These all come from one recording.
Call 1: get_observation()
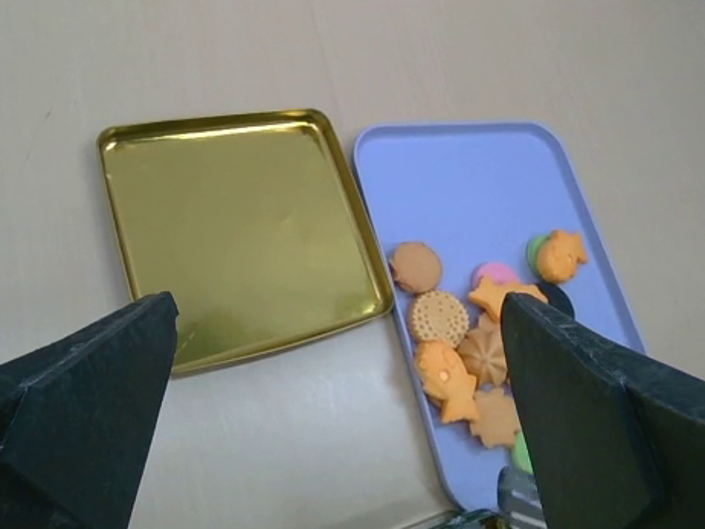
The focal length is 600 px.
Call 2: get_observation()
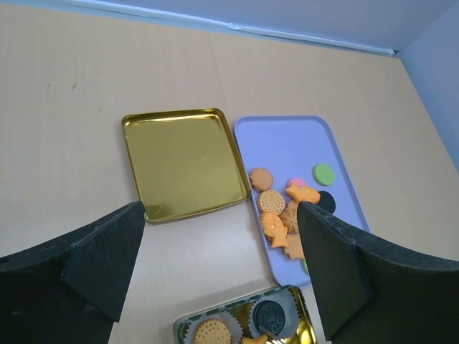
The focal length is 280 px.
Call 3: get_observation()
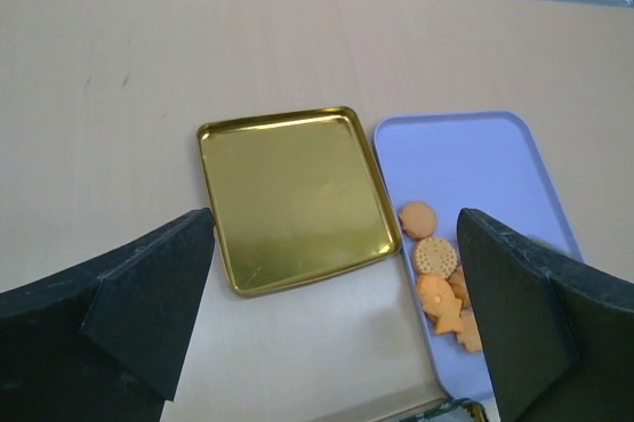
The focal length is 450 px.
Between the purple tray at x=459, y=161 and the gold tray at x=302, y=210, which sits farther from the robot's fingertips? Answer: purple tray
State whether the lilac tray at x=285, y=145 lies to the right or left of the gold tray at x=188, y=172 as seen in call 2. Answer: right
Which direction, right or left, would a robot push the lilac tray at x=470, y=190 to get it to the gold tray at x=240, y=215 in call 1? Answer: left
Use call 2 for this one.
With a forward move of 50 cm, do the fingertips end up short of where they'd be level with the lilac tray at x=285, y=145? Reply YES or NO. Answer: NO
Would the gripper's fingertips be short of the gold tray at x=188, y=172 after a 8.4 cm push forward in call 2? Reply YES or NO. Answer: YES
